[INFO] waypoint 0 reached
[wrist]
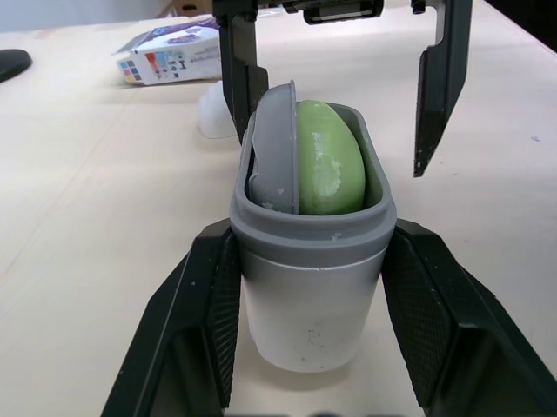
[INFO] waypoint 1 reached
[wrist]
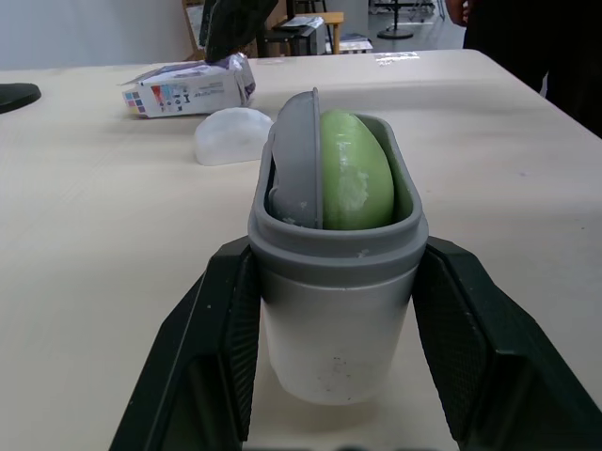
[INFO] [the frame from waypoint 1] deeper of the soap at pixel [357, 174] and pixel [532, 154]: pixel [532, 154]
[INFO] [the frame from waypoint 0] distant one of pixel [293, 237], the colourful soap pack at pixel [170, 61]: the colourful soap pack at pixel [170, 61]
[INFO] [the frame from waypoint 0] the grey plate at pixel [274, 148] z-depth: 8.6 centimetres
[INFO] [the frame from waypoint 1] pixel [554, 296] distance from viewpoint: 15.7 centimetres
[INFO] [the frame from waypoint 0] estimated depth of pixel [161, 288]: 6.9 centimetres
